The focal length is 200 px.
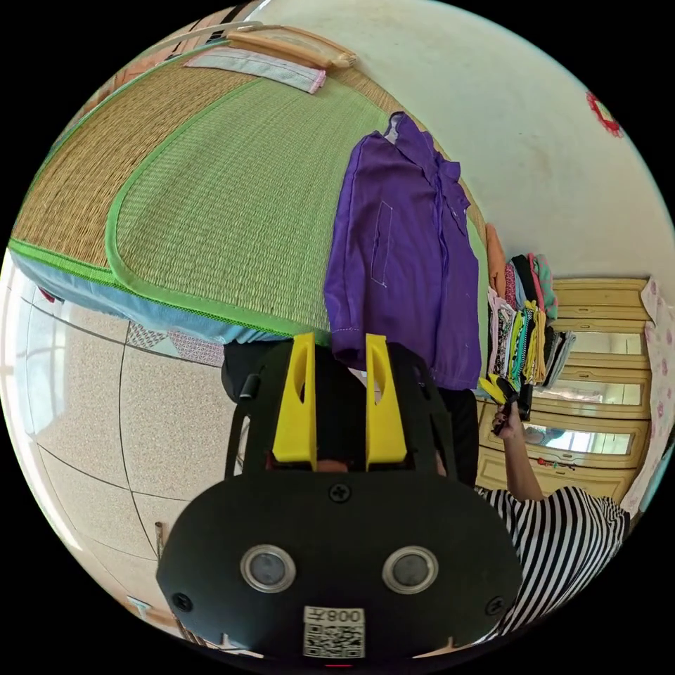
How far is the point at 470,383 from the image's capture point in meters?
0.676

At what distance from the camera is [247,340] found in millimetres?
297

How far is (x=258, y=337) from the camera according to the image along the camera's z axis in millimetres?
288

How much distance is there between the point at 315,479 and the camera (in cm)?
5.1
